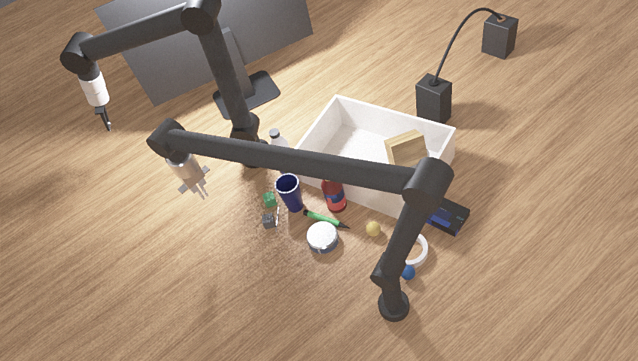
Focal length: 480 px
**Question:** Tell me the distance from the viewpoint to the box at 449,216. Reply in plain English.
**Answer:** Around 125 centimetres.

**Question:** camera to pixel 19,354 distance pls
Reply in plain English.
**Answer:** Estimated at 127 centimetres.

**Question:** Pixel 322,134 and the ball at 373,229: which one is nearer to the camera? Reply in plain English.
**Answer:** Going with the ball at 373,229.

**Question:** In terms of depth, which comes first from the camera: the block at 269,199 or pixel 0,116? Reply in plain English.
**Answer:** The block at 269,199 is the nearer one.

